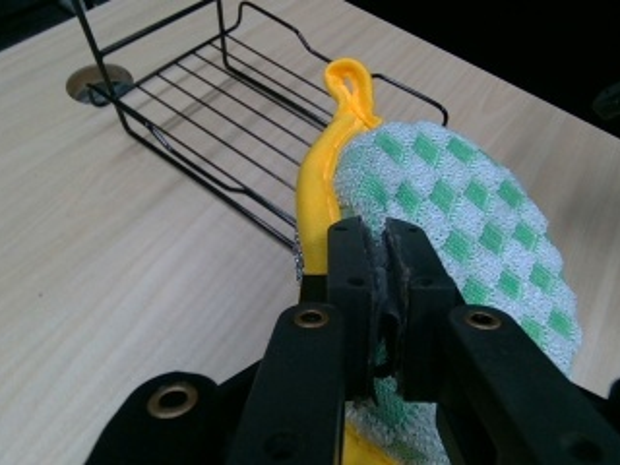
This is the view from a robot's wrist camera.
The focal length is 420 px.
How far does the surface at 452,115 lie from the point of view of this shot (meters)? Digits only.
0.359

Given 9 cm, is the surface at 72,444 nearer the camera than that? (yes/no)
No.

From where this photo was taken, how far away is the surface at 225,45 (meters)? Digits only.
0.354

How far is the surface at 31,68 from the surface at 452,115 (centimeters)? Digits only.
34.6

